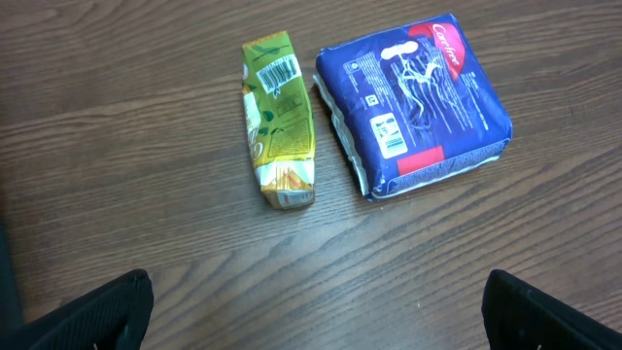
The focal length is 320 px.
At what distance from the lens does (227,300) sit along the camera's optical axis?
24.9 centimetres

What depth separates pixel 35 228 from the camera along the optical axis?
0.258 metres

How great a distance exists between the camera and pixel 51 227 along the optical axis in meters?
0.259

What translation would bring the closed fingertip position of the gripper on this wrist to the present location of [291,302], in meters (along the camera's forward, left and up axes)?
(0.156, 0.016, -0.067)

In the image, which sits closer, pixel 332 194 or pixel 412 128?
pixel 412 128

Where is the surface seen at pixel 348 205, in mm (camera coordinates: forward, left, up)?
(275, -32, -26)

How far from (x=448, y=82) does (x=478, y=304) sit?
199 mm

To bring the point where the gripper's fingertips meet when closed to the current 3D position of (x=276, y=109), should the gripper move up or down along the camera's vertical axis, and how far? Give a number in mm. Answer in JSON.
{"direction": "up", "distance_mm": 84}

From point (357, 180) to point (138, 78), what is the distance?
23.0 centimetres

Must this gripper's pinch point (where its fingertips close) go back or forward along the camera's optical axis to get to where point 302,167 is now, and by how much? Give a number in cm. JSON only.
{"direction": "forward", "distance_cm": 12.6}

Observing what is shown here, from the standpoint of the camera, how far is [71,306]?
0.219 ft

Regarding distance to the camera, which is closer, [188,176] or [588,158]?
[188,176]

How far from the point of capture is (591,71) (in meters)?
0.328

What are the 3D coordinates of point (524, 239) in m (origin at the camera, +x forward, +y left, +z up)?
(0.275, -0.186, -0.056)

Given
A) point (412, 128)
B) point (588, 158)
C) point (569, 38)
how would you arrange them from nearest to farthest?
point (412, 128), point (588, 158), point (569, 38)

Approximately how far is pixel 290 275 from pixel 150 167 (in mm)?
154

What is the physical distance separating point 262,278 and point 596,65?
0.402m

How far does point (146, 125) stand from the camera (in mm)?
287

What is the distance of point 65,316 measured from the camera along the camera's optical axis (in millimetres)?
63

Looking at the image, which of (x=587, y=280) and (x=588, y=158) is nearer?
(x=587, y=280)

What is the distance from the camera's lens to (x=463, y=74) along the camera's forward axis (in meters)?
0.247

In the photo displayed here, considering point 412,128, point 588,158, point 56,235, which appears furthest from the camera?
point 588,158

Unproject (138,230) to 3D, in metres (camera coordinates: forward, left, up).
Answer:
(0.261, 0.144, -0.046)

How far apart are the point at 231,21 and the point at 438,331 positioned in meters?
0.346

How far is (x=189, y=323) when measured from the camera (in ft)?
0.799

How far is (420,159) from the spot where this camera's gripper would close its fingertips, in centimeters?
16.7

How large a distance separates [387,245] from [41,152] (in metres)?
0.314
